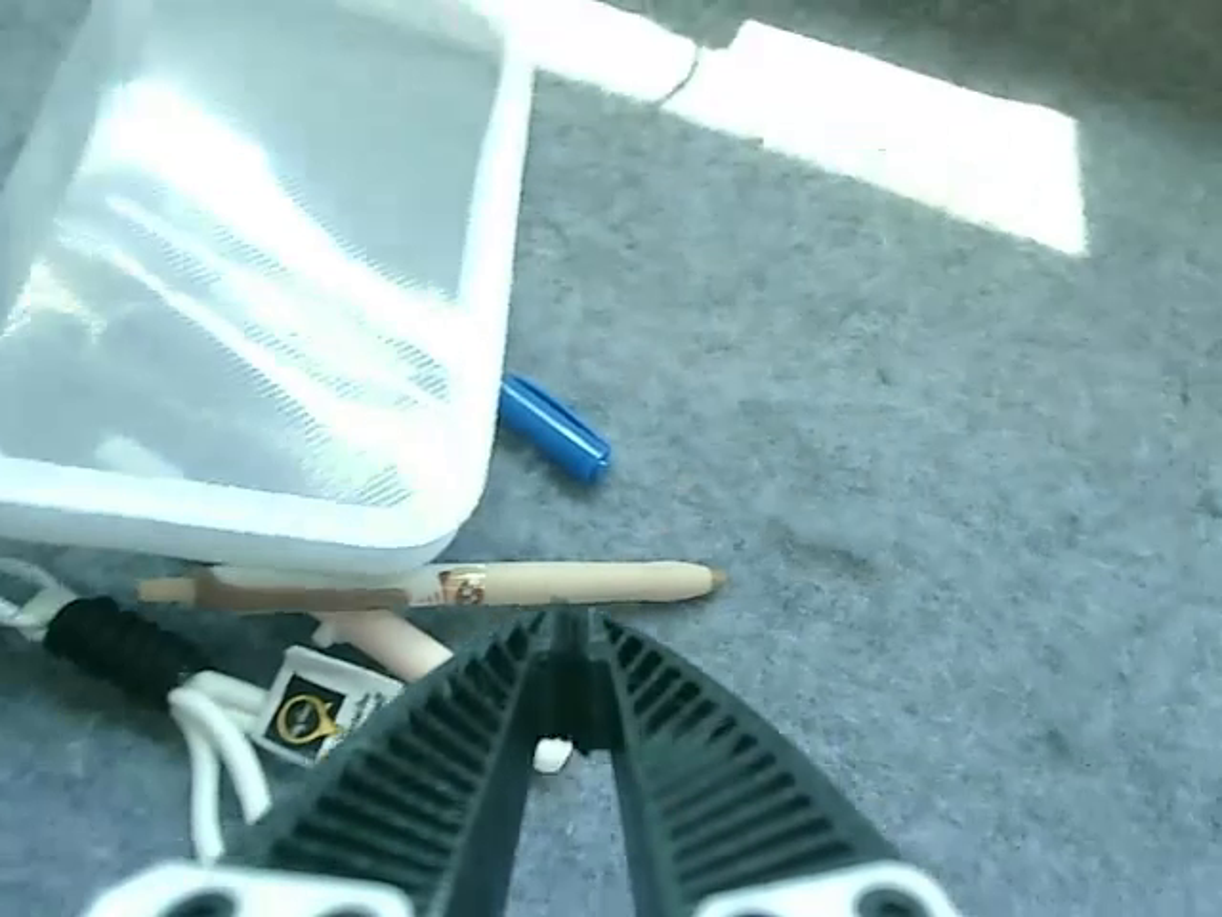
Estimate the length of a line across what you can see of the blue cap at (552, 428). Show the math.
Actual size ≈ 1.5 cm
Edge pixels: (536, 450), (568, 409)
Size in pixels = √((568 - 536)² + (450 - 409)²) = 52 px
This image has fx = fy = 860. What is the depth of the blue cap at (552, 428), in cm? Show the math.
Depth = focal length · actual size / size in pixels = 860 · 1.5 / 52 = 24.8 cm
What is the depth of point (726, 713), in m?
0.10
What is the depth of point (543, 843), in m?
0.21
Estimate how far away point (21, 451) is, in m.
0.22
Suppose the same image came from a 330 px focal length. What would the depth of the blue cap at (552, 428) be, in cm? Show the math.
Depth = focal length · actual size / size in pixels = 330 · 1.5 / 52 = 9.5 cm
